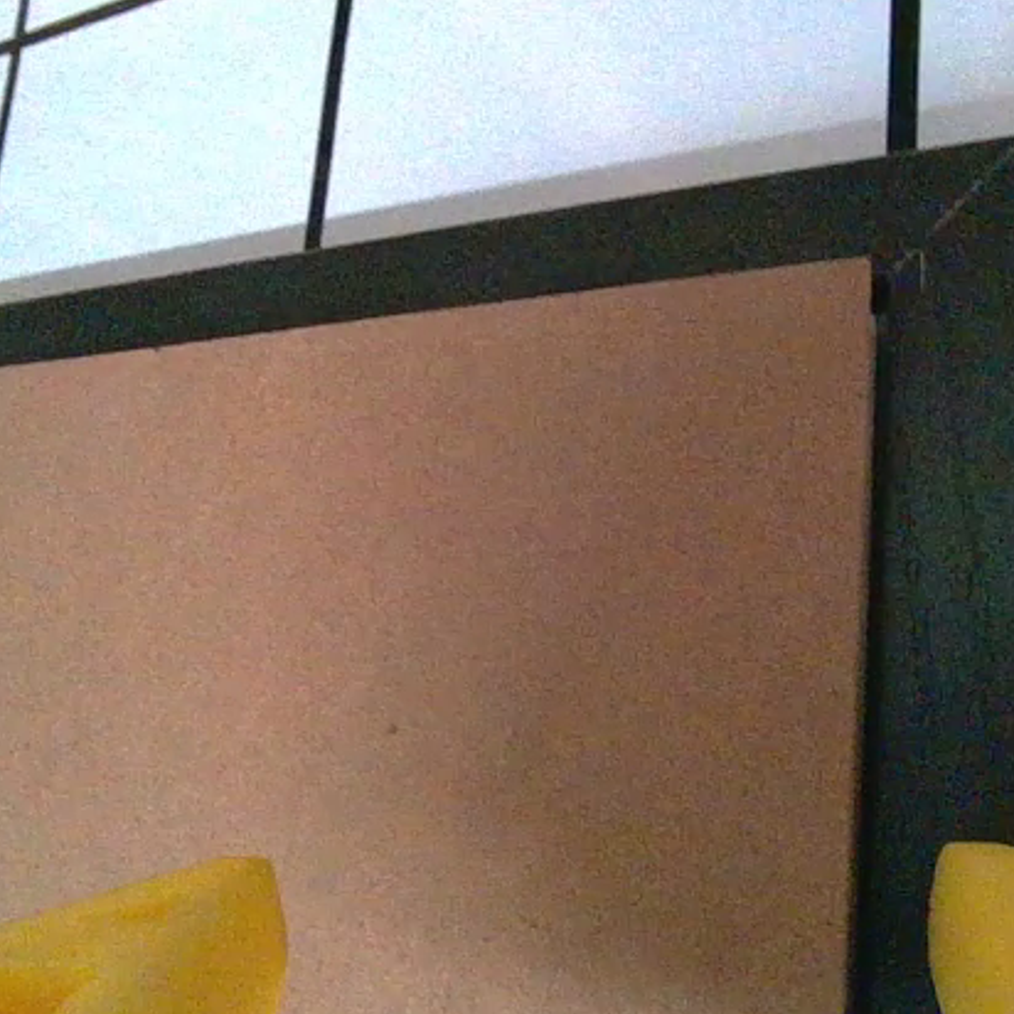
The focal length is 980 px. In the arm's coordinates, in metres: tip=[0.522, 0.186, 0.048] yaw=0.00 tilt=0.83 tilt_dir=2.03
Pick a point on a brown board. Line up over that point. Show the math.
Brown board: at (459, 614)
Spot straight below the gripper: (704, 879)
Offset right in the image ≈ -0.035 m
Offset up in the image ≈ 0.036 m
Image right, in the arm's axes = (cos(yaw), sin(yaw)) = (cos(0.00), sin(0.00)) = (1.000, 0.000)
Image up, in the arm's axes = (-sin(yaw), cos(yaw)) = (0.000, 1.000)
Move = offset right × image right + offset up × image up = -0.035 × (1.000, 0.000) + 0.036 × (0.000, 1.000) = (-0.035, 0.036) m
New position = tip + move = (0.522, 0.186) + (-0.035, 0.036) = (0.487, 0.222) m
Length of the move = √((-0.035)² + 0.036²) = 0.050 m
Already lined up (within 0.02 m)? 0.050 ≥ 0.02, so no
